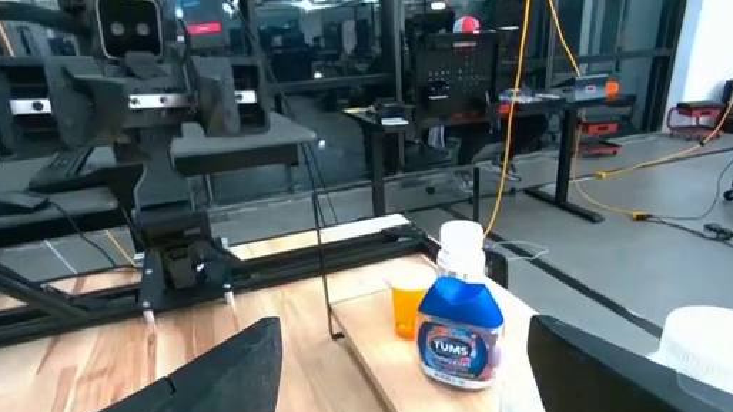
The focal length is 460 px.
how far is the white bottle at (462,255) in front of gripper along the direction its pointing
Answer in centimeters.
Counting only the direction the gripper points, the white bottle at (462,255) is ahead of the jaw tips by 34.6 cm.
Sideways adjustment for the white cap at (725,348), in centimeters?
With respect to the gripper tips, the lateral displacement of the white cap at (725,348) is 16.7 cm right.
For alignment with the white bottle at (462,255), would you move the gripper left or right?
To line up with the white bottle at (462,255), the gripper must shift right.
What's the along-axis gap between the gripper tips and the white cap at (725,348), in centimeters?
The fingertips would draw even with the white cap at (725,348) after a forward move of 10.2 cm.
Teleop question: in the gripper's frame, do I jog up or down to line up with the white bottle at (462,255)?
For pointing at the white bottle at (462,255), the required vertical shift in the tool frame is down.
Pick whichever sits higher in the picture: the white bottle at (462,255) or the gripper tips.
The white bottle at (462,255) is higher in the picture.
